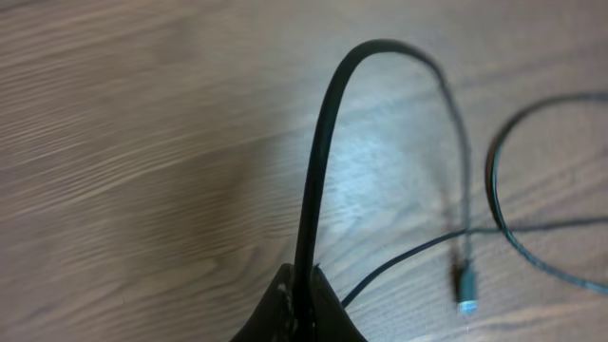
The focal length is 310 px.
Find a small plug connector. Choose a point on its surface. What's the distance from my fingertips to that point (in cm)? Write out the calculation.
Where the fingertips would meet: at (301, 280), depth ≈ 9.5 cm
Small plug connector: at (467, 283), depth ≈ 27.3 cm
Forward = object depth - fingertip depth = 27.3 - 9.5 = 17.8 cm
Right of the fingertips ≈ 14.6 cm
Down from the fingertips ≈ 6.6 cm
Straight-line distance = √(forward² + right² + down²) = √(17.8² + 14.6² + 6.6²) = 23.9 cm
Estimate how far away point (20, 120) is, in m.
0.266
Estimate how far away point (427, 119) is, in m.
0.270
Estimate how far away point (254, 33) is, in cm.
26.7
